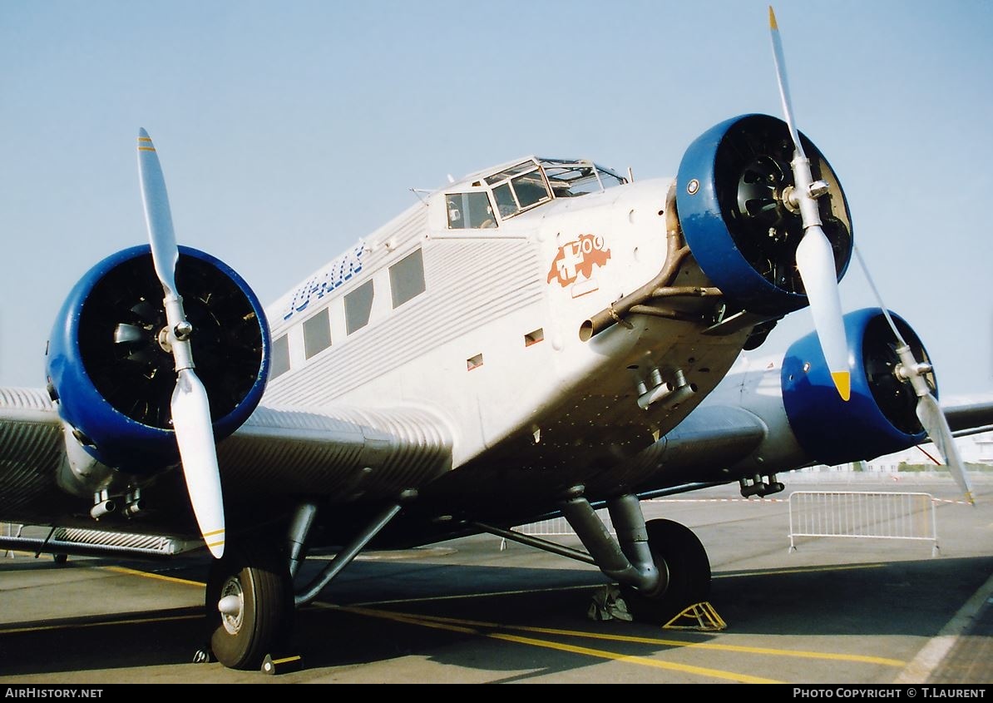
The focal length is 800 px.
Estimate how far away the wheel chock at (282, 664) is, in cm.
695.3
